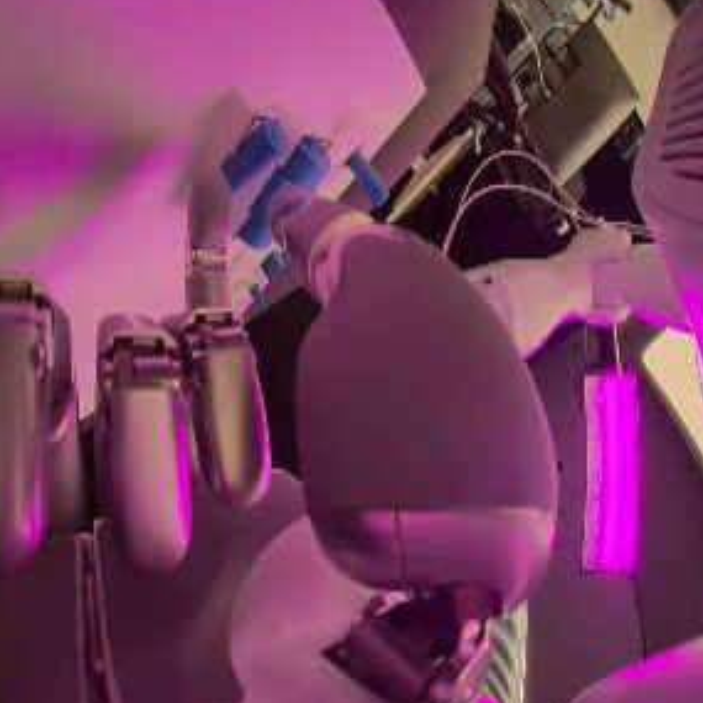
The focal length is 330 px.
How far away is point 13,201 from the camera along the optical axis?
2.35 inches

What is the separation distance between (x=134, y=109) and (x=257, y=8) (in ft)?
0.172

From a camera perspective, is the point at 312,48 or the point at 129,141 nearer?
the point at 129,141

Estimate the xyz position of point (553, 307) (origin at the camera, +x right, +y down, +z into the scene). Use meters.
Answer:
(0.292, -0.039, 0.443)

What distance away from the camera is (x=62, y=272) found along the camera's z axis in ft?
0.334

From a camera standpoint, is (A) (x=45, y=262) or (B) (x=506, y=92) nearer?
(A) (x=45, y=262)

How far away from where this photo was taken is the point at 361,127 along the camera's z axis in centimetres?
25.2

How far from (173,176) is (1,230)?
76 mm

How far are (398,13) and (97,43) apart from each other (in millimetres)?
173

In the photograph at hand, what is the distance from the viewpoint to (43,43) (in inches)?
1.52

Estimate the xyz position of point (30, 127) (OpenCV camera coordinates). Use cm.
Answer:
(-8.3, -4.6, 5.0)

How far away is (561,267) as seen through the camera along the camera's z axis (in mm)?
464

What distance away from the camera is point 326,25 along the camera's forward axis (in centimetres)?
12.1

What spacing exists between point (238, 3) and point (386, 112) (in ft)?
0.736

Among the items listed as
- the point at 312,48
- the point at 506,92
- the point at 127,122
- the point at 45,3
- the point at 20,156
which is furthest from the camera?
the point at 506,92

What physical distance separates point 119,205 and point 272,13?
0.087m

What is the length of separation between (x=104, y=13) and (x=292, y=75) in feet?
0.322

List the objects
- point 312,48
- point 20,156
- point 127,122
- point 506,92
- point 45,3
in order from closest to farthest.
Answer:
point 45,3 < point 20,156 < point 127,122 < point 312,48 < point 506,92

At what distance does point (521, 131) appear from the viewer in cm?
66.6

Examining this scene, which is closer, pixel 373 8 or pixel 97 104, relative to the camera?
pixel 97 104

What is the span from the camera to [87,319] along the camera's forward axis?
14.1 cm

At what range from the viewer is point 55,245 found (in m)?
0.089

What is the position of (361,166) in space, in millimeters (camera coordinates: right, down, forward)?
(12, -125, 267)
